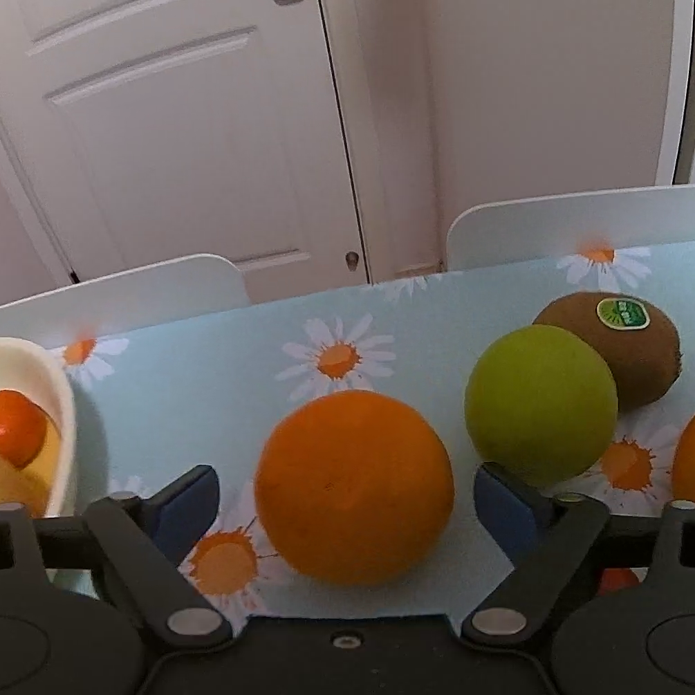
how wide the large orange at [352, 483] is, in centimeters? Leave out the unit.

5.9

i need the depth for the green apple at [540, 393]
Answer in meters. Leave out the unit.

0.150

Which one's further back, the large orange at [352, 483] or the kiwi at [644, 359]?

kiwi

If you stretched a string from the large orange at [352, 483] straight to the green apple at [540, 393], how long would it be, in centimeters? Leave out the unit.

6.3

